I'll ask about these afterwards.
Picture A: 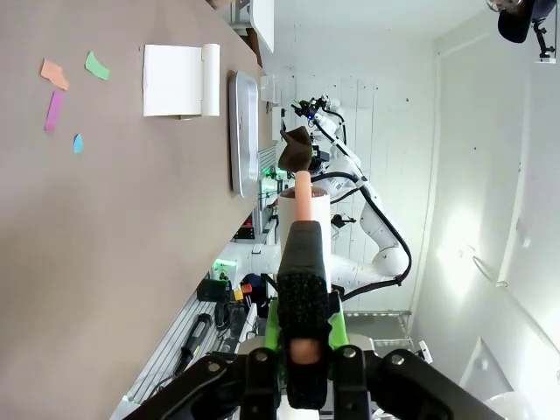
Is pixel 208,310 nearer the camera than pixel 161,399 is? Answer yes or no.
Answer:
no
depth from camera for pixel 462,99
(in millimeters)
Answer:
2895
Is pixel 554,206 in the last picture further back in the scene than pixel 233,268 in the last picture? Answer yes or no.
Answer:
yes
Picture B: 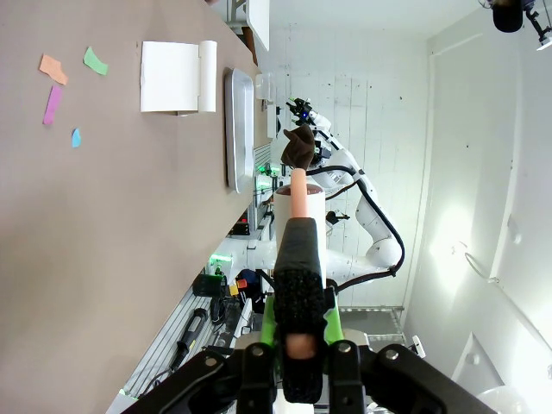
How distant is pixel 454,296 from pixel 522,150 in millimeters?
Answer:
1666
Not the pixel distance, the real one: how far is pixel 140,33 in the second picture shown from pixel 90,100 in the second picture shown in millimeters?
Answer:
145
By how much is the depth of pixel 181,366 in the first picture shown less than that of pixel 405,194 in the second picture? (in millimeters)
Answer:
3084
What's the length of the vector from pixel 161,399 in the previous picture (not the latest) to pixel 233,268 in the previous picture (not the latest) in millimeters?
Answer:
1077
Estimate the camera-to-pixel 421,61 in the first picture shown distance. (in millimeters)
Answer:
3445
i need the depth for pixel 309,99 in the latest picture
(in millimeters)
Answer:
3865
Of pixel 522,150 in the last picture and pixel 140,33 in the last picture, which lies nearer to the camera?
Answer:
pixel 140,33 in the last picture
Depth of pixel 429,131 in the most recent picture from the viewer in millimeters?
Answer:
3631
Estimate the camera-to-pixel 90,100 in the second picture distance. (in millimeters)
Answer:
279
